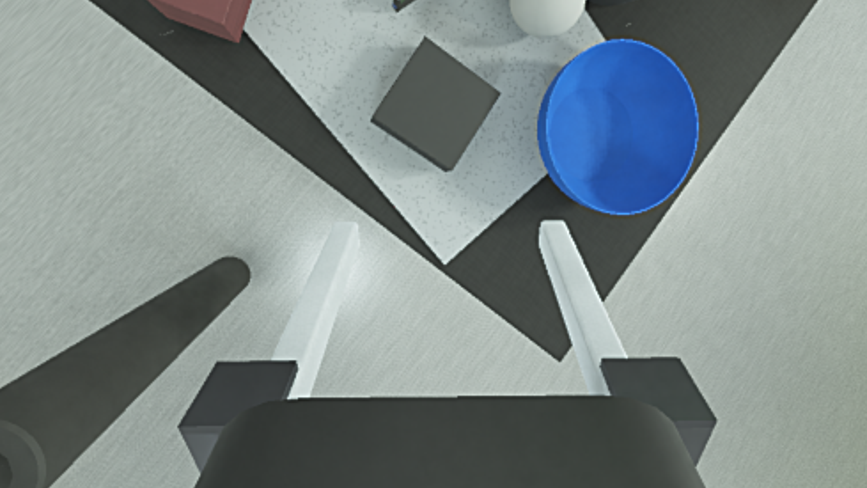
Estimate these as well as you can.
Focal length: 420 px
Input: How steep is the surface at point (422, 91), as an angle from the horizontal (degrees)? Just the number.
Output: 0
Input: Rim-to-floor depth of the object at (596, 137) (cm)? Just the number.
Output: 5
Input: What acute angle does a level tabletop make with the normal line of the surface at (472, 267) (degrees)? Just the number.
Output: 90
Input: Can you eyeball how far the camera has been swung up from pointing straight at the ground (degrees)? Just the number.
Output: 14
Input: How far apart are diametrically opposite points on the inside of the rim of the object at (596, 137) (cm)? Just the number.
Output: 15
